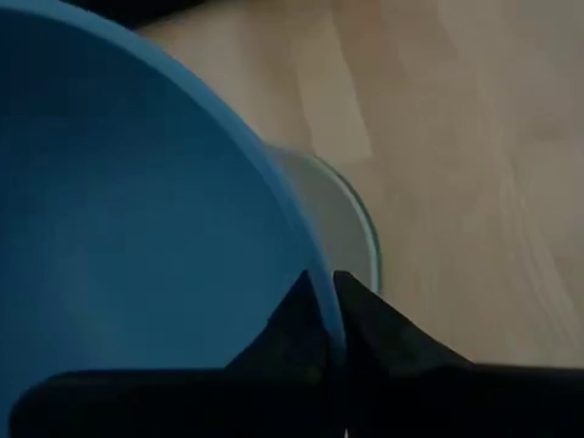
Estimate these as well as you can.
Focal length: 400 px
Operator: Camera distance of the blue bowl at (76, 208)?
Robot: 13.4cm
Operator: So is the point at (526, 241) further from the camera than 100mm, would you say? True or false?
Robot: True
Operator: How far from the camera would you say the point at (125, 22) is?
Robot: 41.9cm
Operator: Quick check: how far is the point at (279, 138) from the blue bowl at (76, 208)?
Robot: 21.7cm
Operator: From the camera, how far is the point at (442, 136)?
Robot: 29.8cm
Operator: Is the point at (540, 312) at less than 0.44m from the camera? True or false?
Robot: True
